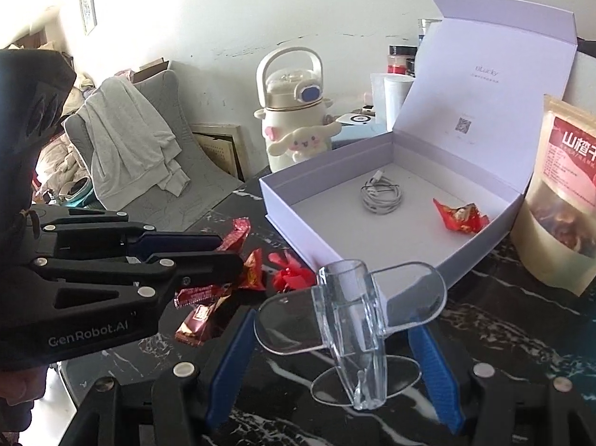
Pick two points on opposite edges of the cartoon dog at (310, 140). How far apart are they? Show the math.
True span ≈ 9.5 cm
Endpoints: (273, 156), (341, 127)
Span in pixels = √((341 - 273)² + (156 - 127)²) = 74 px
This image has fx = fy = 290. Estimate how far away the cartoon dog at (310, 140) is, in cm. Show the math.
Distance from the camera = focal length × true span / span in pixels = 290 × 9.5 / 74 = 37.2 cm
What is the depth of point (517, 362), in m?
0.199
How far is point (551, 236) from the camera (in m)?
0.235
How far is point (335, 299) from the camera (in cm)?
10.9
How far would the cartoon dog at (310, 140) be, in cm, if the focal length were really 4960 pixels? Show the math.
Distance from the camera = focal length × true span / span in pixels = 4960 × 9.5 / 74 = 636.8 cm
